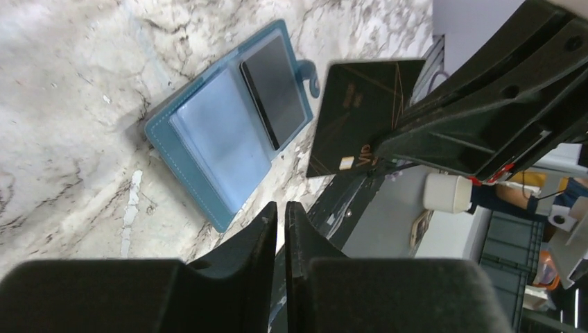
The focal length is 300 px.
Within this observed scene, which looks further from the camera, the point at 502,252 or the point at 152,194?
the point at 502,252

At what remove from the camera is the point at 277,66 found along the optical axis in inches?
10.03

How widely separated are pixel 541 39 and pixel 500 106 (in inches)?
1.70

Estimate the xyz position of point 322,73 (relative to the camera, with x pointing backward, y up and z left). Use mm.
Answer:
(-332, 107, -29)

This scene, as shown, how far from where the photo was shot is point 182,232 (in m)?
0.225

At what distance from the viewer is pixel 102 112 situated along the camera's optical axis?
165 millimetres

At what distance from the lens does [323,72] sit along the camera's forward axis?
332 mm

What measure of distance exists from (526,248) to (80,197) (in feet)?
9.343

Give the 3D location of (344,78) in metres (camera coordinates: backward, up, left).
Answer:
(-0.153, 0.047, -0.024)

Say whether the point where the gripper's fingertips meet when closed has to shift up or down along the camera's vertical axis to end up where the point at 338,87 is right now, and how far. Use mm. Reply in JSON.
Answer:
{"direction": "up", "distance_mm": 61}

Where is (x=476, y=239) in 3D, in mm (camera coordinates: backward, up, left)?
(-2431, -565, -1462)

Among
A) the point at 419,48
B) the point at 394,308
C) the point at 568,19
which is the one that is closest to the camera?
the point at 394,308

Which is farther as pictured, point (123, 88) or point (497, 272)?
point (497, 272)

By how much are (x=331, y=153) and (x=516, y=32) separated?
0.415 ft

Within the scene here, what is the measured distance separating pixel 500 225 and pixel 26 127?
9.692ft

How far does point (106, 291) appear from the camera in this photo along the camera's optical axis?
31 mm

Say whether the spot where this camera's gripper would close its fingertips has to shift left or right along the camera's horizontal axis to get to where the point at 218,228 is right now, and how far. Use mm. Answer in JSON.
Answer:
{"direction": "left", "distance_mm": 52}

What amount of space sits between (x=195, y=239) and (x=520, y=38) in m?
0.252

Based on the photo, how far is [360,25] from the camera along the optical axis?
14.93 inches

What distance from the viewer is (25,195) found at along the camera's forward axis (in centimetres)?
14.5

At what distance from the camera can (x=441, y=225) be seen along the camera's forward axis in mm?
2594

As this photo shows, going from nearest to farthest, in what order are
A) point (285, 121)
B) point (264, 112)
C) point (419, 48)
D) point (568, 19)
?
1. point (568, 19)
2. point (264, 112)
3. point (285, 121)
4. point (419, 48)

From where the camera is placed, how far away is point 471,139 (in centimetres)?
19.4

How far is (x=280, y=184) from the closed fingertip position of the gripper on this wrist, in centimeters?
16.1

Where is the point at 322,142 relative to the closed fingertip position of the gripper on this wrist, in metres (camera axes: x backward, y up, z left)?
(-0.036, 0.036, -0.023)

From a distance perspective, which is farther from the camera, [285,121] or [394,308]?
[285,121]

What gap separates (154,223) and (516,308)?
253.4cm
